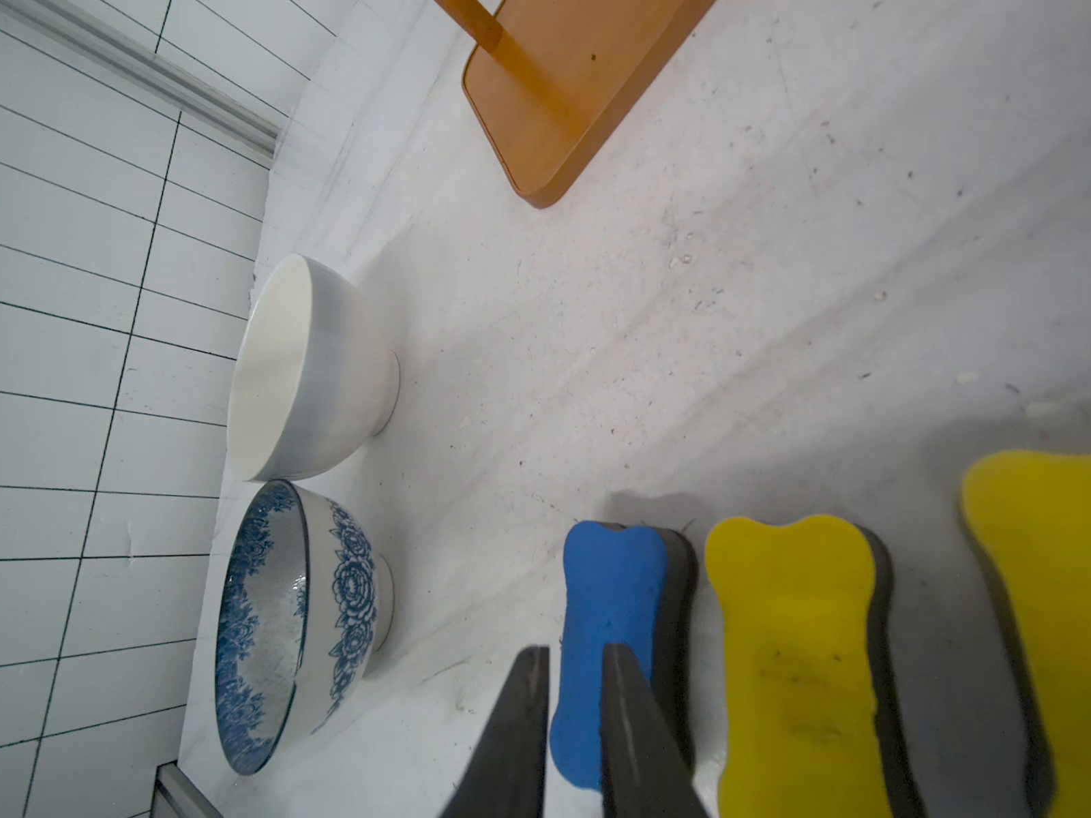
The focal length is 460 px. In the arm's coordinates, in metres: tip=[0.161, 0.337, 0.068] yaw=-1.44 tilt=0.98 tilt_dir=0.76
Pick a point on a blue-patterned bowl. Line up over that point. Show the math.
Blue-patterned bowl: pixel (351, 601)
Going straight down, the gripper lands at: (680, 641)
Error right in the image ≈ -0.144 m
Error up in the image ≈ 0.001 m
Image right, in the arm's axes = (cos(yaw), sin(yaw)) = (cos(-1.44), sin(-1.44)) = (0.130, -0.991)
Image up, in the arm's axes = (-sin(yaw), cos(yaw)) = (0.991, 0.130)
Move = error right * image right + error up * image up = -0.144 * (0.130, -0.991) + 0.001 * (0.991, 0.130) = (-0.018, 0.143) m
New position = tip + move = (0.161, 0.337) + (-0.018, 0.143) = (0.143, 0.480) m
Length of the move = sqrt((-0.018)^2 + 0.143^2) = 0.144 m
Lined up to begin with (within 0.02 m)? 0.144 >= 0.02, so no
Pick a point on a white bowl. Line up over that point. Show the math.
White bowl: pixel (312, 369)
Going straight down, the gripper lands at: (680, 641)
Error right in the image ≈ -0.160 m
Error up in the image ≈ 0.098 m
Image right, in the arm's axes = (cos(yaw), sin(yaw)) = (cos(-1.44), sin(-1.44)) = (0.130, -0.991)
Image up, in the arm's axes = (-sin(yaw), cos(yaw)) = (0.991, 0.130)
Move = error right * image right + error up * image up = -0.160 * (0.130, -0.991) + 0.098 * (0.991, 0.130) = (0.076, 0.171) m
New position = tip + move = (0.161, 0.337) + (0.076, 0.171) = (0.237, 0.508) m
Length of the move = sqrt(0.076^2 + 0.171^2) = 0.187 m
Lined up to begin with (within 0.02 m)? 0.187 >= 0.02, so no
